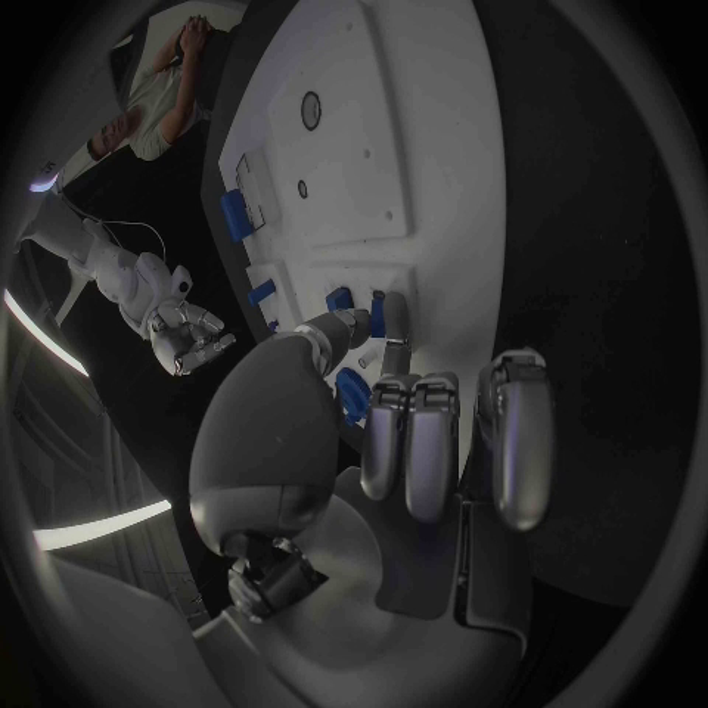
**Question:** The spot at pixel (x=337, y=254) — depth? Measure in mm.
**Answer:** 162 millimeters

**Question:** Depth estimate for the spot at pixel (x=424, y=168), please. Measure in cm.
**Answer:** 8.3 centimeters

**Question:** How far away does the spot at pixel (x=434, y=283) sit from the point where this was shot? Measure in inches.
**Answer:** 4.4 inches

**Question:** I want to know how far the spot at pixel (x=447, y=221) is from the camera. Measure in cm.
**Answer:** 8.9 centimeters

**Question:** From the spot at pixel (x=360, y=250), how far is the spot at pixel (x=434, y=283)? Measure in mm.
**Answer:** 60 millimeters

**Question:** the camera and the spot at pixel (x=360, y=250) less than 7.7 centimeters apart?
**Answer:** no

